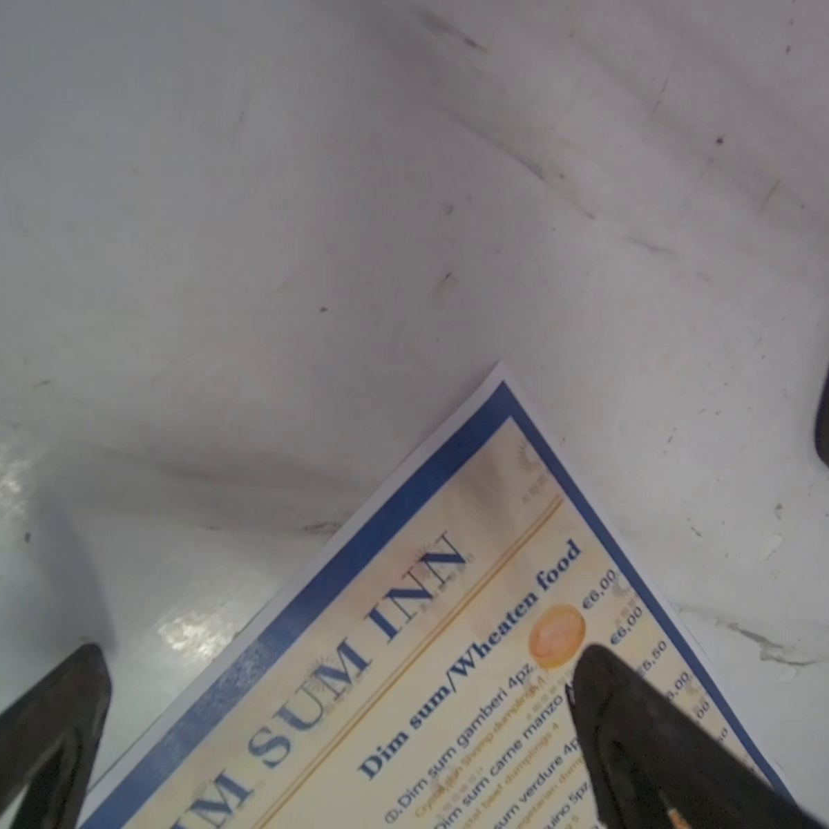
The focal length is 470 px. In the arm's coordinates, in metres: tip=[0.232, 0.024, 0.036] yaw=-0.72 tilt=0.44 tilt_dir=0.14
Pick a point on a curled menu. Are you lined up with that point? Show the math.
Curled menu: at (380, 706)
Where the gripper would land: (326, 616)
Error right in the image ~ 0.015 m
Error up in the image ~ -0.027 m
Image right, in the arm's axes = (cos(yaw), sin(yaw)) = (cos(-0.72), sin(-0.72)) = (0.752, -0.659)
Image up, in the arm's axes = (-sin(yaw), cos(yaw)) = (0.659, 0.752)
Move = error right * image right + error up * image up = 0.015 * (0.752, -0.659) + (-0.027) * (0.659, 0.752) = (-0.007, -0.030) m
Goal = tip + move = (0.232, 0.024) + (-0.007, -0.030) = (0.225, -0.006) m
Distance to move = sqrt((-0.007)**2 + (-0.030)**2) = 0.031 m
Lined up (within 0.02 m)? 0.031 >= 0.02, so no
